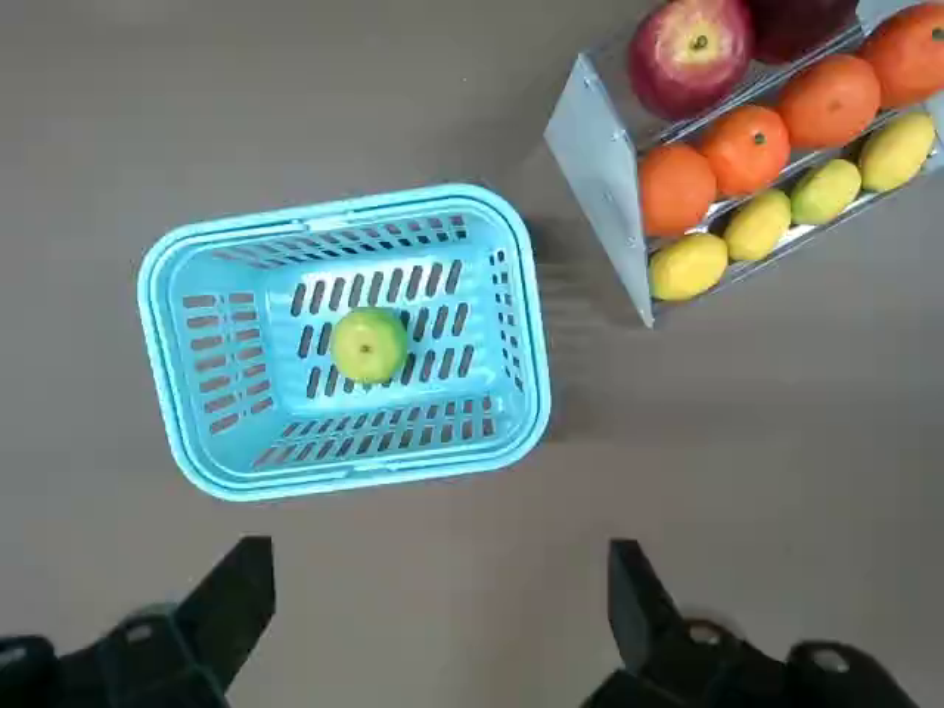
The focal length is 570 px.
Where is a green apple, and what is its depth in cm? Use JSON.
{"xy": [369, 347], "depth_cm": 57.7}
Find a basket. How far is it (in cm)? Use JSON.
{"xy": [192, 396], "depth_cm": 49.4}
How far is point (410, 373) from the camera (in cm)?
65.0
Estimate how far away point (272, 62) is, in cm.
60.5
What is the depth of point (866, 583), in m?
0.663
